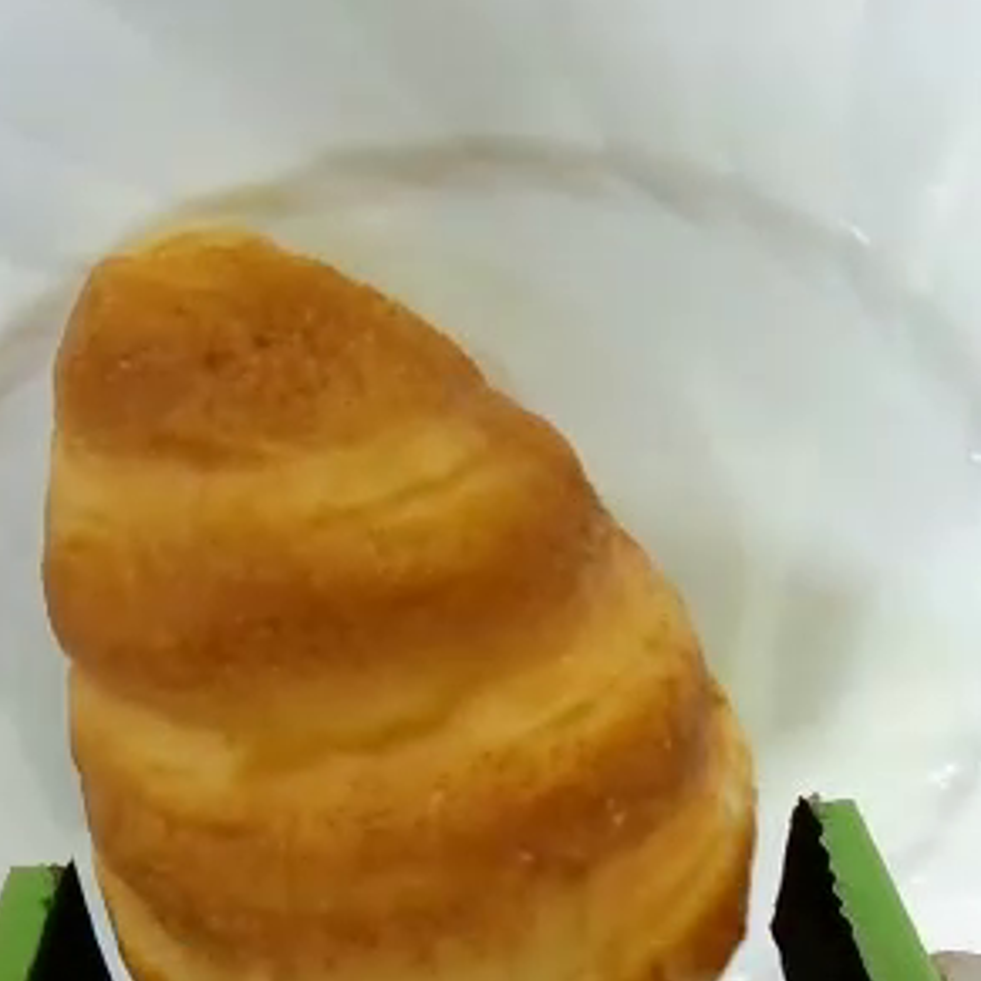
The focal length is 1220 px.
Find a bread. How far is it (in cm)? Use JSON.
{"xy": [412, 753], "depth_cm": 10.0}
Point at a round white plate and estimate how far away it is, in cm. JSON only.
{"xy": [638, 52], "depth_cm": 9.8}
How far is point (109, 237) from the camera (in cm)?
10.6
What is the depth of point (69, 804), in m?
0.150
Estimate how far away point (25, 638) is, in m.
0.135
